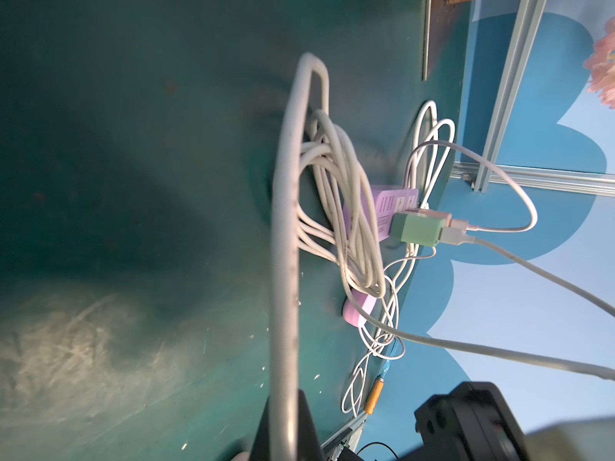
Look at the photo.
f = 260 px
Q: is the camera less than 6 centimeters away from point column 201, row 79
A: No
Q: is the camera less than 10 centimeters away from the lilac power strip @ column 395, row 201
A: No
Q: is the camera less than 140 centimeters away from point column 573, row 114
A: Yes
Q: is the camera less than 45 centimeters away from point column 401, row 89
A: Yes
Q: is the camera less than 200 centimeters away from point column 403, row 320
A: Yes
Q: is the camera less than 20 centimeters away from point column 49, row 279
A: Yes
